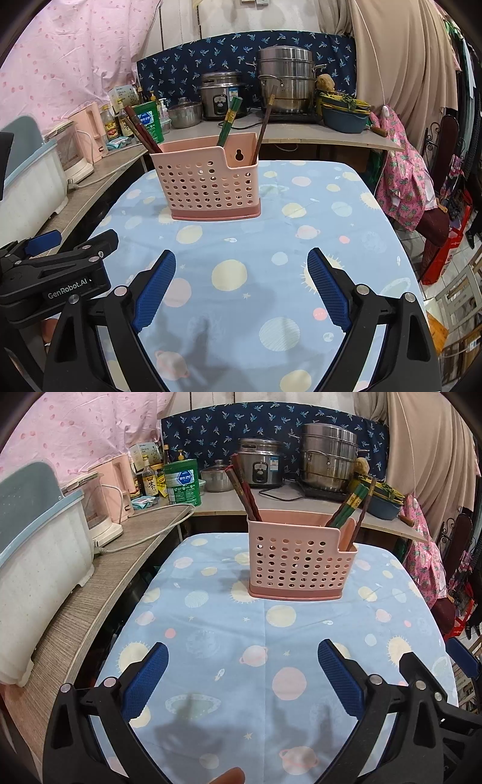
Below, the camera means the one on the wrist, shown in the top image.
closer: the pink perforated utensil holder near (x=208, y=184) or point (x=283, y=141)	The pink perforated utensil holder near (x=208, y=184).
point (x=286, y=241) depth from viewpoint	296 mm.
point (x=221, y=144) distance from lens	274 mm.
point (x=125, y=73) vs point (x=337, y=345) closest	Point (x=337, y=345).
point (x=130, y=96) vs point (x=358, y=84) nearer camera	Point (x=358, y=84).
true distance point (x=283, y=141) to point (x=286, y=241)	425 mm.
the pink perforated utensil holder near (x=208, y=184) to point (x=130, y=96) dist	1131 mm.
